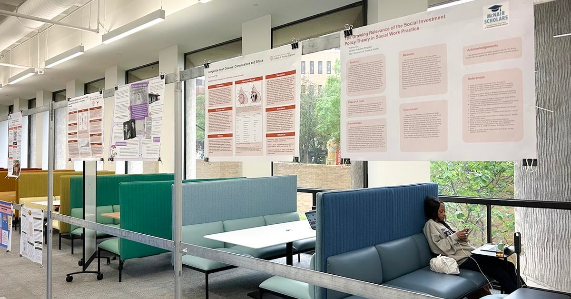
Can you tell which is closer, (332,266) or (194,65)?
(332,266)

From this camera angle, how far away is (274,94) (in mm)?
2004

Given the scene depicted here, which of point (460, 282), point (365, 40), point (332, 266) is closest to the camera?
point (365, 40)

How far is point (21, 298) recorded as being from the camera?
4262mm

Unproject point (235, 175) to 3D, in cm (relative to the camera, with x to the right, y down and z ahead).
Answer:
(-88, 47, 752)

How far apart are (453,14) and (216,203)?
3.71 metres

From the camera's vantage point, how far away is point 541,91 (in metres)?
4.20

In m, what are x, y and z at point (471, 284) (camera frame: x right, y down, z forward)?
(1.54, 1.11, 3.53)

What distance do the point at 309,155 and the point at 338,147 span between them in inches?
19.2

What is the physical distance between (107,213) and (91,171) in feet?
3.53

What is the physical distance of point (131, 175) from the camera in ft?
21.5

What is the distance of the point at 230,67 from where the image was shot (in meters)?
2.20

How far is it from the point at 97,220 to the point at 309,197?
3.06 m

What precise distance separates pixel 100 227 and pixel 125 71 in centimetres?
835

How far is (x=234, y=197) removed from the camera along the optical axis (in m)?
4.98

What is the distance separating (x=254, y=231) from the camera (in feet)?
13.6

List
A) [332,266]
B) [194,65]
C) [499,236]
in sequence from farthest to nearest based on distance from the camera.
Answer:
[194,65] > [499,236] > [332,266]

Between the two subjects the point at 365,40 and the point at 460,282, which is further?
the point at 460,282

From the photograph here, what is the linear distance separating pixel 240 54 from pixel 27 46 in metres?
6.66

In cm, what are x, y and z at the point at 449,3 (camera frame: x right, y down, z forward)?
(192, -171, 499)

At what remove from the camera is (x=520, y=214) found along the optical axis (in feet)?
14.4

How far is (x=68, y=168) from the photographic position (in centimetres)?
1245

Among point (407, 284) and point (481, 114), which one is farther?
point (407, 284)
